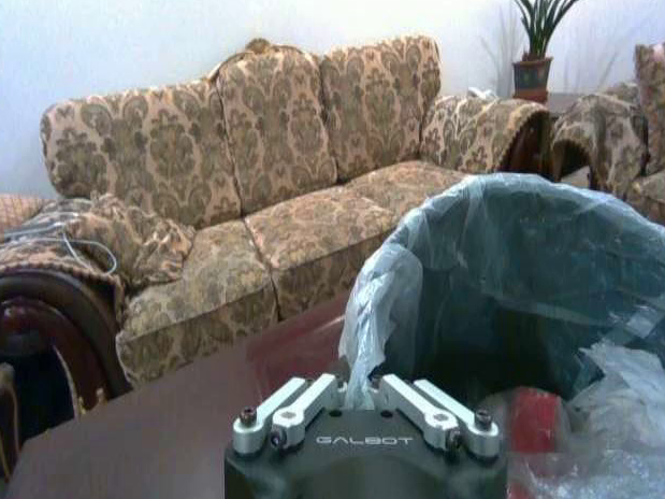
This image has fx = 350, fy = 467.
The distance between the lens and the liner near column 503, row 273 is 28 cm.
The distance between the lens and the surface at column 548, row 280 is 27 cm.
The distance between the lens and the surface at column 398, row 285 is 24 cm.
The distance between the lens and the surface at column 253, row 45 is 189 cm.
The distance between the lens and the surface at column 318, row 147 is 190 cm.
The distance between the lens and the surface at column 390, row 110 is 201 cm.
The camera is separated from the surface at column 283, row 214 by 166 cm.
